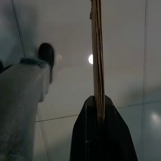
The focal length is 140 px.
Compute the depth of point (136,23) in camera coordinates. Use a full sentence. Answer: Point (136,23) appears at a camera distance of 24.9in.
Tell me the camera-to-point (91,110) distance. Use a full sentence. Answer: Seen from the camera, point (91,110) lies at a depth of 3.1in.
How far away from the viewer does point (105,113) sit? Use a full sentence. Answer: In this image, the depth of point (105,113) is roughly 3.0in.
